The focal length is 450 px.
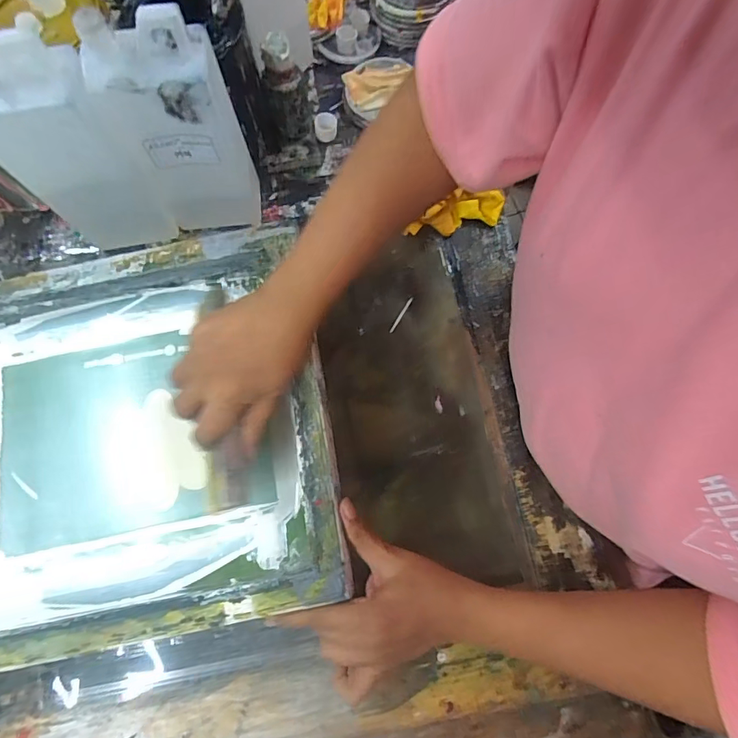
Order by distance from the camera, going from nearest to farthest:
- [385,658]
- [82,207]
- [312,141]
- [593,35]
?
[593,35], [385,658], [82,207], [312,141]

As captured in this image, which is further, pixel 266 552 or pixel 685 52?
pixel 266 552

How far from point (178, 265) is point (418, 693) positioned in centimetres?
45.7

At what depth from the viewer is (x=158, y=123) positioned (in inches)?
14.82

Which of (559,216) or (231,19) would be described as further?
(231,19)

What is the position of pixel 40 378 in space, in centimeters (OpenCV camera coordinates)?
(-33.7, 1.0, 46.0)

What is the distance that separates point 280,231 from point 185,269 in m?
0.105

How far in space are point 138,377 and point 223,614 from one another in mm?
244

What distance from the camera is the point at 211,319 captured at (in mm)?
364

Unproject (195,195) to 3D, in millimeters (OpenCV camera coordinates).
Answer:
(-181, -181, 469)

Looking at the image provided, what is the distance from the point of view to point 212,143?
403mm

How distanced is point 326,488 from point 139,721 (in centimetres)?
26.0

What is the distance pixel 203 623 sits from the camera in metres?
0.353

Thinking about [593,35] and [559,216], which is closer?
[593,35]

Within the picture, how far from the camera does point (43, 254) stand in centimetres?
51.6

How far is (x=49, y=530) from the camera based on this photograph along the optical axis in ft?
1.375

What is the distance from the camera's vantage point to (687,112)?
202mm

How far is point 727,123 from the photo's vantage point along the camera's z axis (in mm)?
191

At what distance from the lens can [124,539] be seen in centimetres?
41.5

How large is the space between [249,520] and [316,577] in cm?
9.3

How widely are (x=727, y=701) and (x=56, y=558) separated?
0.542 meters

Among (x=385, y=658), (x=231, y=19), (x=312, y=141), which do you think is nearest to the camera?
(x=385, y=658)

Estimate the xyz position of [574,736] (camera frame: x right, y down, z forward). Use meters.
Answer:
(0.175, 0.313, 0.381)
